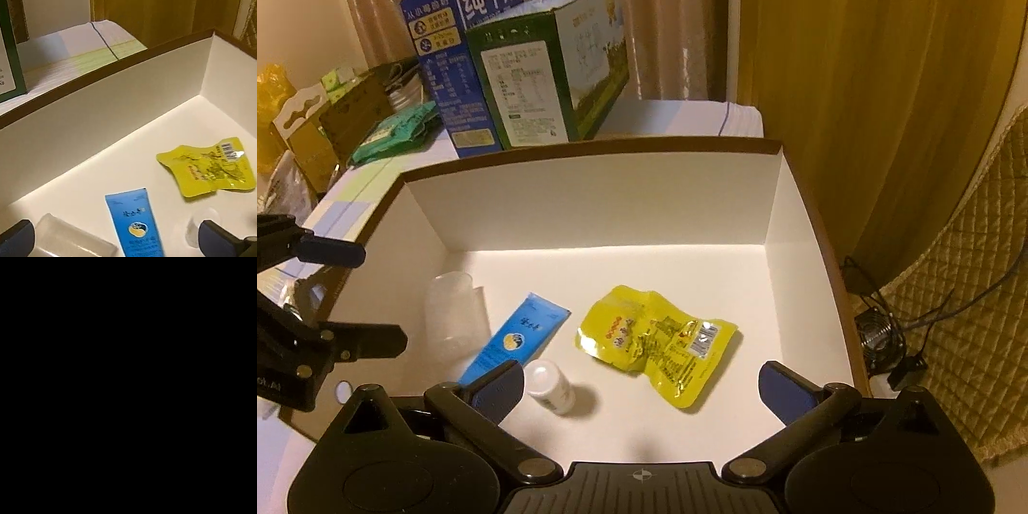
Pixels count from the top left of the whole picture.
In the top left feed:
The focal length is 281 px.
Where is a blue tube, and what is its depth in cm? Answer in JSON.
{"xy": [140, 239], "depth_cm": 25.7}
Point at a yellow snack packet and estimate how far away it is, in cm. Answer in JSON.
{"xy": [210, 167], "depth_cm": 30.1}
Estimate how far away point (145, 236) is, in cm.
25.9
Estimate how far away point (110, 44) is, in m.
0.50
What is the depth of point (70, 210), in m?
0.29
